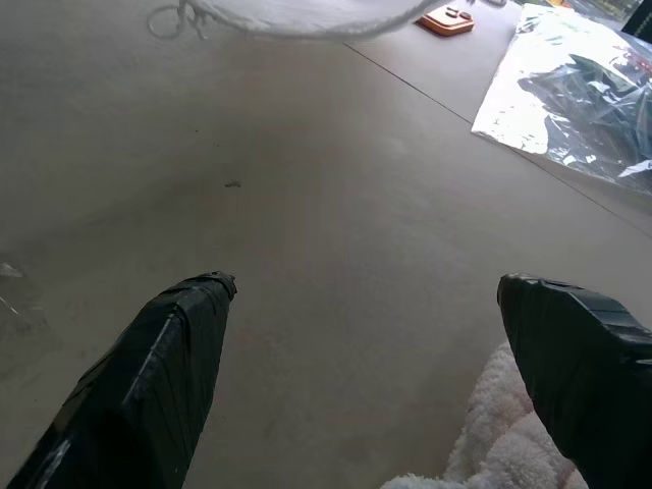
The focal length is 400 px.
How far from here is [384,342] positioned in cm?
17.6

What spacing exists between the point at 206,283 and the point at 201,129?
0.178 metres

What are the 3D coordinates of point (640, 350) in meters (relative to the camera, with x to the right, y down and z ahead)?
(0.049, 0.016, 0.061)

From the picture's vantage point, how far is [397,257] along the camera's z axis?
212 mm

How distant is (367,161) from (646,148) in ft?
0.783

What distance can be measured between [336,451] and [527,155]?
270 millimetres

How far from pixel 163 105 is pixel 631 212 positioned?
333 mm

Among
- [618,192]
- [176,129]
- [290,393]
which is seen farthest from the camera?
[618,192]

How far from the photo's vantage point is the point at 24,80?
241 millimetres

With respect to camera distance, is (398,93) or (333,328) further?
(398,93)

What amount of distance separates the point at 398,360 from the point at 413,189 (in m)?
0.119

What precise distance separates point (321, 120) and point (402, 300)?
0.494 feet

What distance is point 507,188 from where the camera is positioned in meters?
0.276

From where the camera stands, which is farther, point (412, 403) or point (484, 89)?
point (484, 89)

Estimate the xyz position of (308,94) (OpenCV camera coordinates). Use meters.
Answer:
(-0.010, -0.113, 0.303)

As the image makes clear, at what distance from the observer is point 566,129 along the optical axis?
0.335 metres

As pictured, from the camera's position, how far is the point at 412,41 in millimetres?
409

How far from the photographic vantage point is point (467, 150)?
29.9 cm

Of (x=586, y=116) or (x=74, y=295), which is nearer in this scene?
(x=74, y=295)

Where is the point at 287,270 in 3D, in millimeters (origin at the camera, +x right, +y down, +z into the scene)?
(-16, 13, 191)

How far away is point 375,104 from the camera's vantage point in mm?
315

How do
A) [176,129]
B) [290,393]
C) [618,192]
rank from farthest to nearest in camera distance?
[618,192] > [176,129] > [290,393]

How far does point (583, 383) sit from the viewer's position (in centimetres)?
7.0
